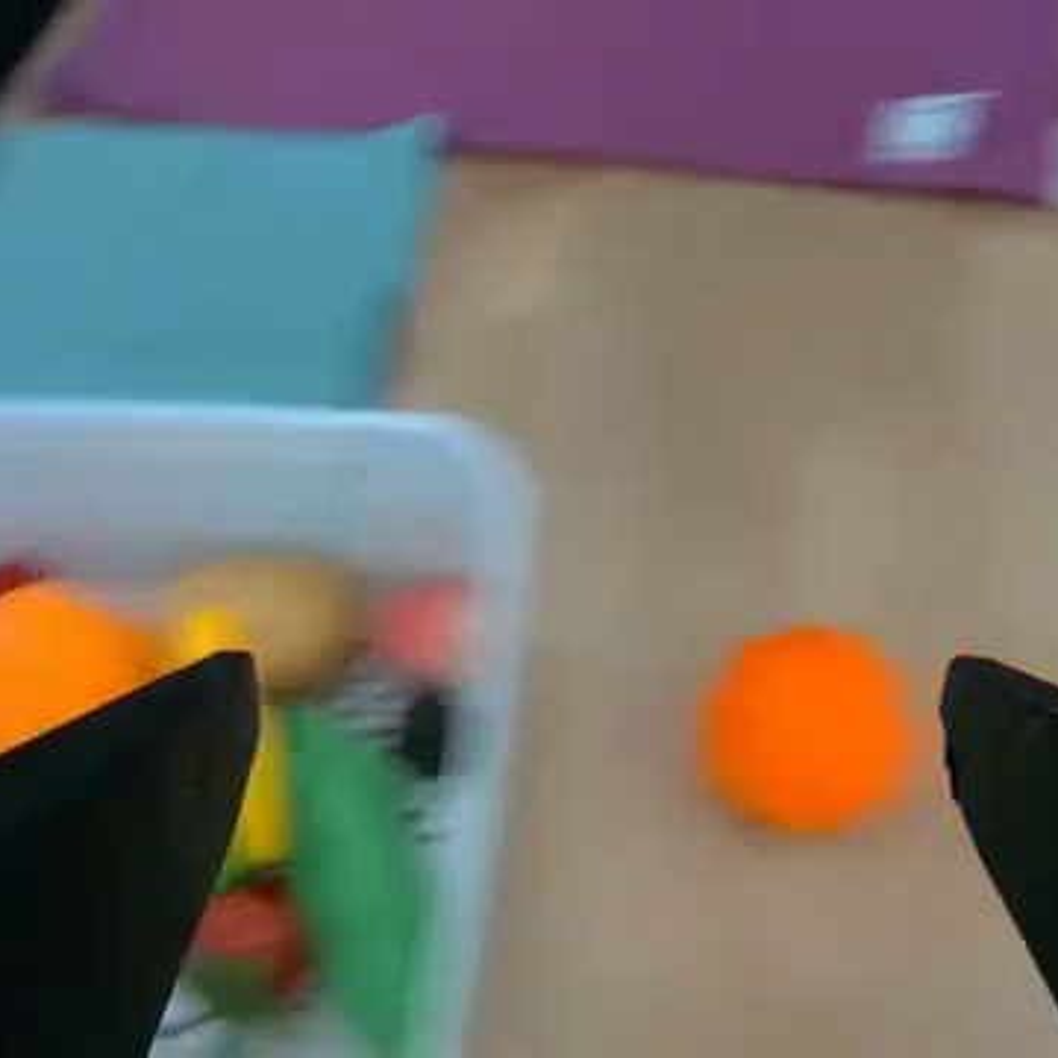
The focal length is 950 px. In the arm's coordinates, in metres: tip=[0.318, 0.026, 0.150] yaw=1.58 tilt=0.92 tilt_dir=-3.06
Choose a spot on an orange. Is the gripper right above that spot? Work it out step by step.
Orange: pixel (806, 700)
Spot straight below the gripper: (621, 941)
Error right in the picture: about 0.048 m
Error up in the picture: about 0.048 m
Picture right, in the arm's axes = (cos(yaw), sin(yaw)) = (cos(1.58), sin(1.58)) = (-0.009, 1.000)
Picture up, in the arm's axes = (-sin(yaw), cos(yaw)) = (-1.000, -0.009)
Move = error right * picture right + error up * picture up = 0.048 * (-0.009, 1.000) + 0.048 * (-1.000, -0.009) = (-0.048, 0.048) m
New position = tip + move = (0.318, 0.026) + (-0.048, 0.048) = (0.270, 0.074) m
Length of the move = sqrt((-0.048)^2 + 0.048^2) = 0.068 m
Lined up (within 0.02 m)? 0.068 >= 0.02, so no
